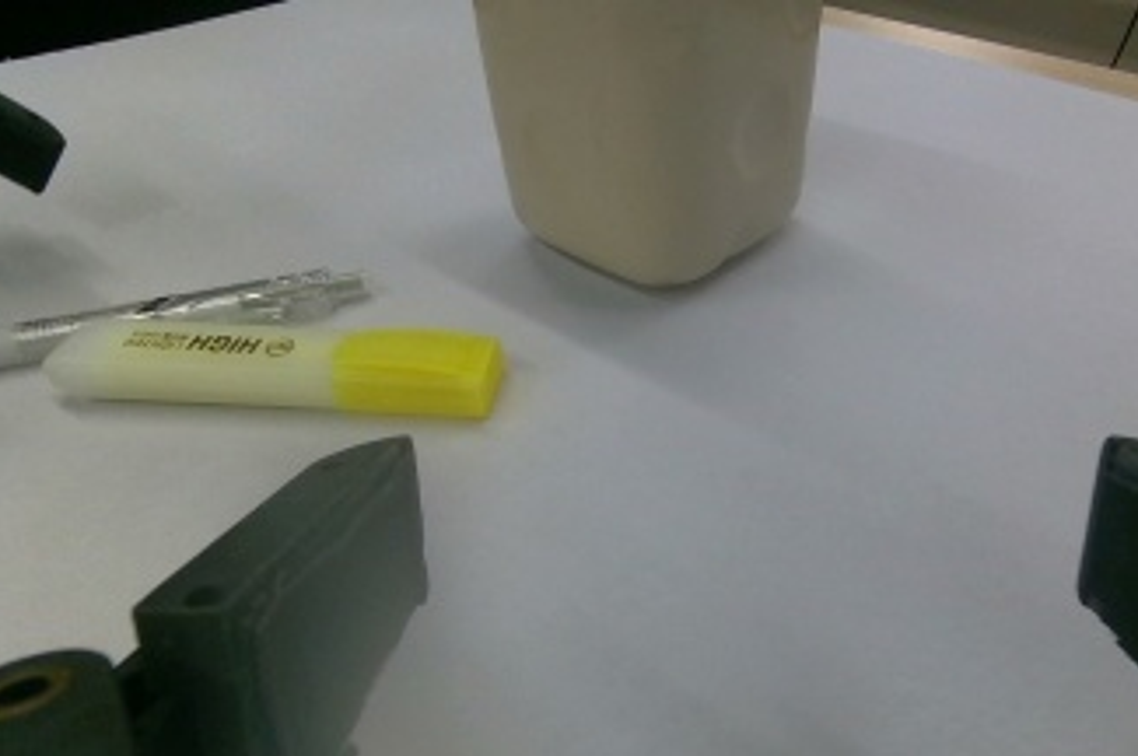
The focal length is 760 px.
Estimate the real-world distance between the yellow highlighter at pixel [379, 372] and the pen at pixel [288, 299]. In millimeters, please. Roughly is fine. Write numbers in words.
Seventy-two millimetres
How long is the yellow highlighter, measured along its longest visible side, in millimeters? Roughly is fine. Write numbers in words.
One hundred nineteen millimetres
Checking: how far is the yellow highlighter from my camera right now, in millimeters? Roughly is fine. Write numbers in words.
One hundred ninety-four millimetres
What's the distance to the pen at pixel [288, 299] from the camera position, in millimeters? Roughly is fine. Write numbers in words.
Two hundred forty-one millimetres
